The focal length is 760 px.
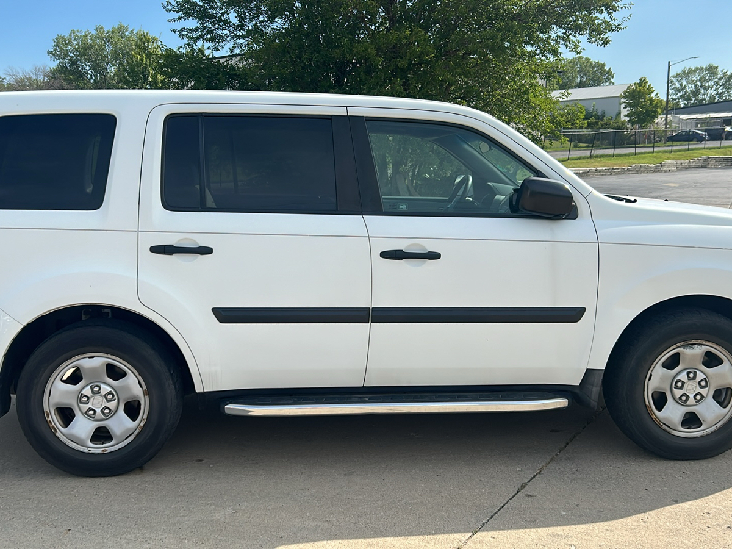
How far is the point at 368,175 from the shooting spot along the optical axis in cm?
386

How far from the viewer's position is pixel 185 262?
367cm

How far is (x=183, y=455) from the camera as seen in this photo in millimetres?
4149

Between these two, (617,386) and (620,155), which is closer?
(617,386)

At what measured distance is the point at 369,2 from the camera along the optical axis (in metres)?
13.5

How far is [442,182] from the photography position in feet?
13.1

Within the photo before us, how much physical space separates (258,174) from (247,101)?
1.27 ft

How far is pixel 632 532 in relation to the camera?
10.7 ft

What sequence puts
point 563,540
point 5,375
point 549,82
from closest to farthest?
point 563,540 < point 5,375 < point 549,82

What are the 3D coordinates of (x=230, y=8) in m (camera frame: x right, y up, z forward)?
(-2.80, 5.49, 15.57)

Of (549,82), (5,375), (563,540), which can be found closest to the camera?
(563,540)

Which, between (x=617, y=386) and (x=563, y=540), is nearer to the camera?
(x=563, y=540)

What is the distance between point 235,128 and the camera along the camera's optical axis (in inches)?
151

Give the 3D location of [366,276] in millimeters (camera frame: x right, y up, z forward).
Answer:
(4, -7, 3739)

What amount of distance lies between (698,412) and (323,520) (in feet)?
6.77

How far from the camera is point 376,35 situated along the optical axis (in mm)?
13621

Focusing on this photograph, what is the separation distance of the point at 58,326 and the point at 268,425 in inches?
55.3

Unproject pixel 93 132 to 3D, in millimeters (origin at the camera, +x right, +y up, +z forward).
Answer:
(-1370, 715, 3776)

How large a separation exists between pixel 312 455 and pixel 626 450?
174cm

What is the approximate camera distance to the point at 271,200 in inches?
149

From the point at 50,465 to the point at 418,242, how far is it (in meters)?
2.29

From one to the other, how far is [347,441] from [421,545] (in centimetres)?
128

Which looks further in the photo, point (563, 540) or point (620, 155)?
point (620, 155)
